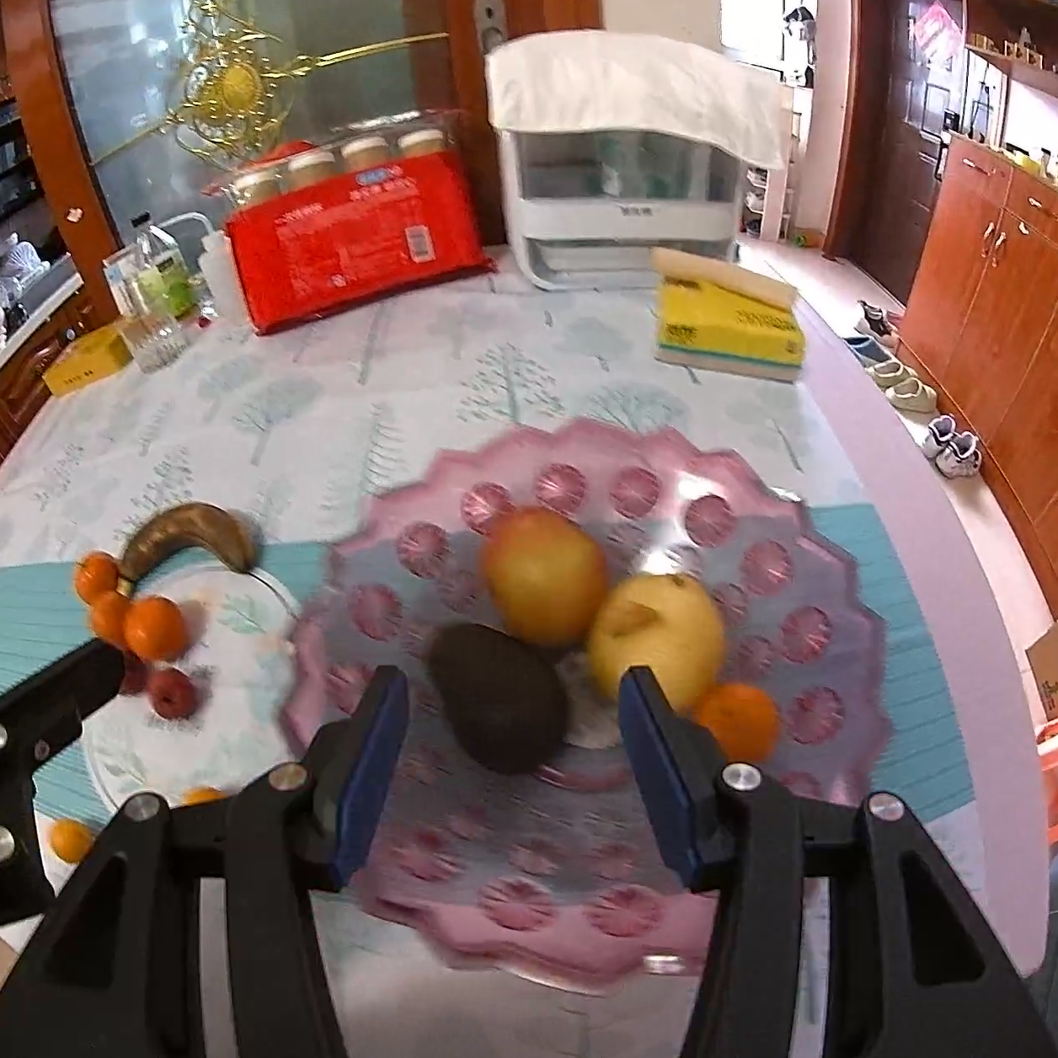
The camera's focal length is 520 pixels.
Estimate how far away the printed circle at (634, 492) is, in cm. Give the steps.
True span ≈ 3.0 cm
Endpoints: (626, 518), (643, 468)
Apparent span = √((643 − 626)² + (518 − 468)²) = 53 px
Depth = focal length × true span / apparent span = 520 × 3.0 / 53 = 29.4 cm
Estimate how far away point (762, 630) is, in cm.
23.9
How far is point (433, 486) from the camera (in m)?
0.273
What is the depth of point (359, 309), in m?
0.541
